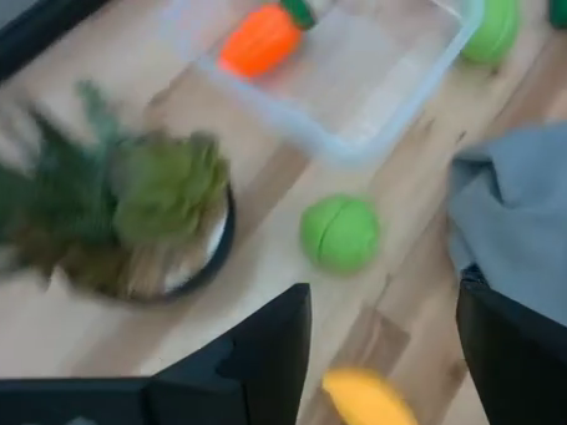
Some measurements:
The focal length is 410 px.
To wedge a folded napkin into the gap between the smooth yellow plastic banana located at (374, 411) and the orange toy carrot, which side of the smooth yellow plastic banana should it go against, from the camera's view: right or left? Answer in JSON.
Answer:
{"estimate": "left"}
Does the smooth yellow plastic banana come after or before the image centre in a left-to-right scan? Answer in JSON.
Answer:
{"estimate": "after"}
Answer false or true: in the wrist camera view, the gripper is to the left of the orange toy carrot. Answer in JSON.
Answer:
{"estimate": "false"}
